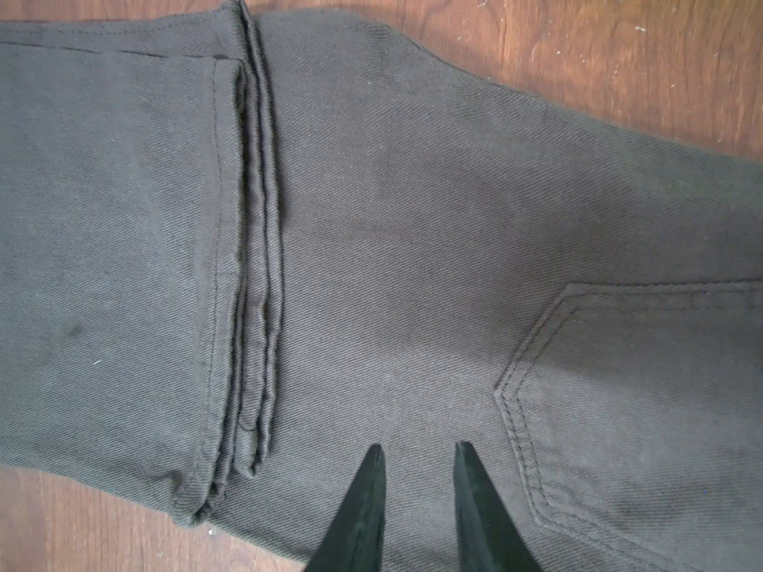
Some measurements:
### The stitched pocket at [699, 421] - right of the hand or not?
Yes

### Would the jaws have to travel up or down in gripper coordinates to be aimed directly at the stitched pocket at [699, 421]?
Down

